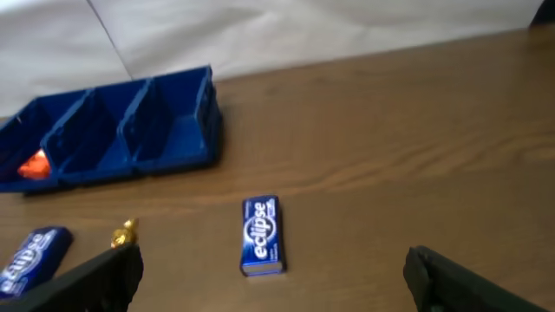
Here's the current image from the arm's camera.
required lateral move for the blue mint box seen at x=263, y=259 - left
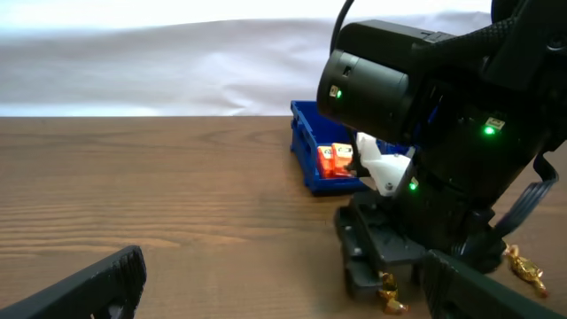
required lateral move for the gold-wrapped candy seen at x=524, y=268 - right
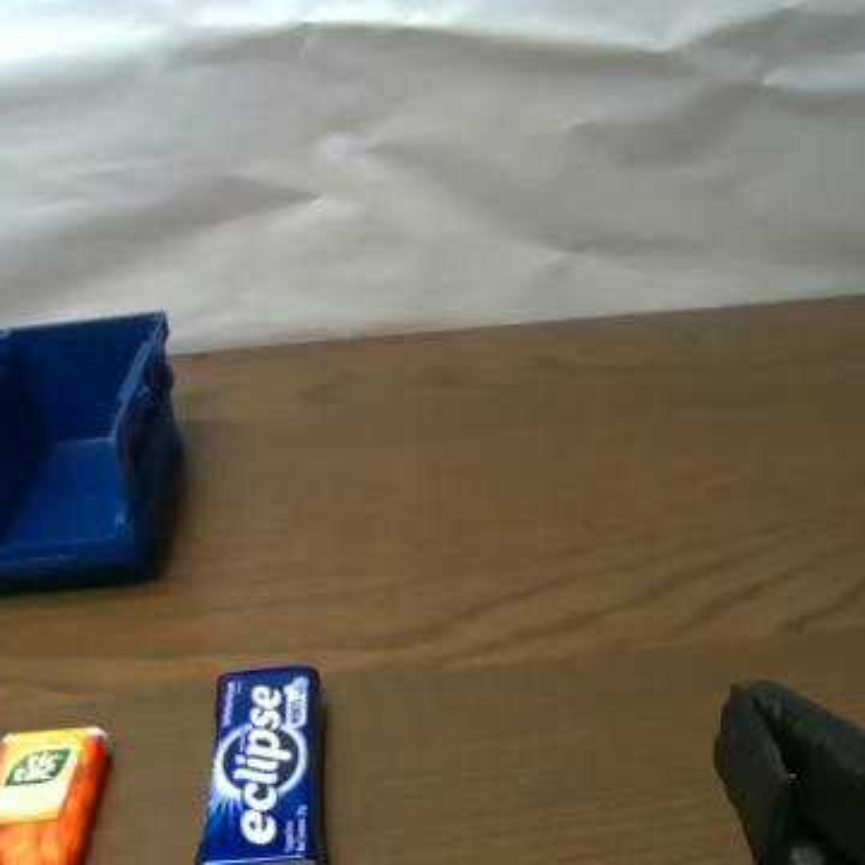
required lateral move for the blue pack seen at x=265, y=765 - left
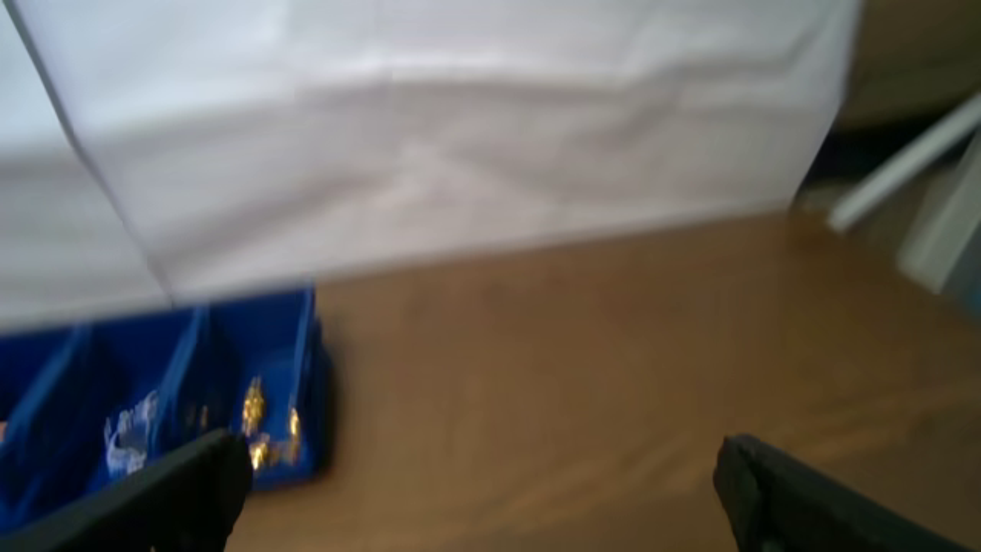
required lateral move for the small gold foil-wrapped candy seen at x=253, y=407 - left
